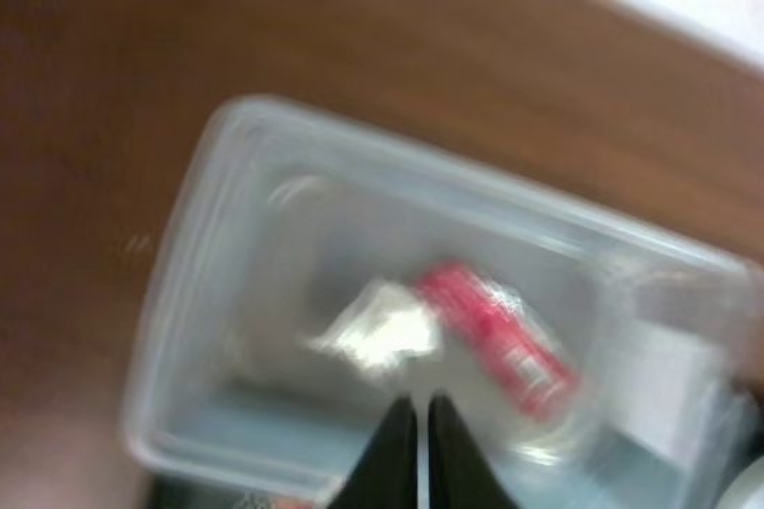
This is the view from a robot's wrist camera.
Input: How far away along the pointing direction is the red snack wrapper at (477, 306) from the gripper fingertips (m)?
Output: 0.219
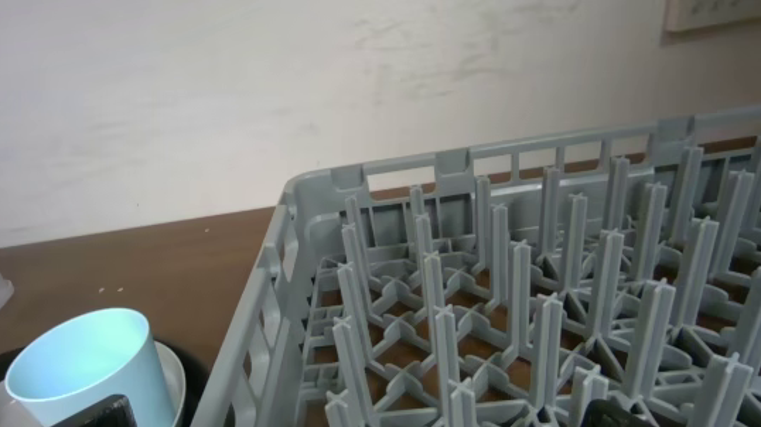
Input: How far away along the pointing direction is the blue cup from the gripper fingertips (m)?
Output: 0.156
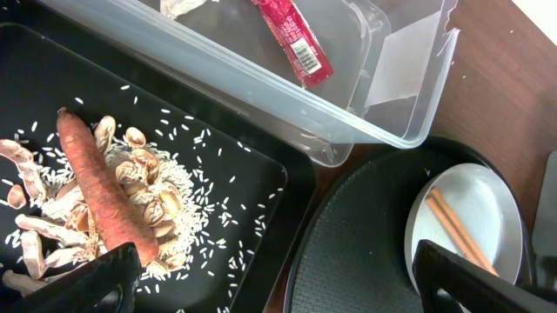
Input: How far away along the pointing direction is the carrot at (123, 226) from the gripper fingertips (m)?
Output: 0.078
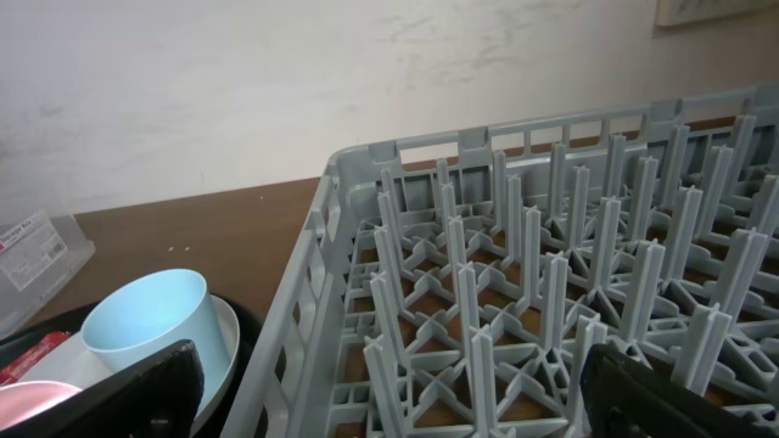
Input: How far away along the pointing direction is the red snack wrapper from the gripper fingertips (m)?
Output: 0.211
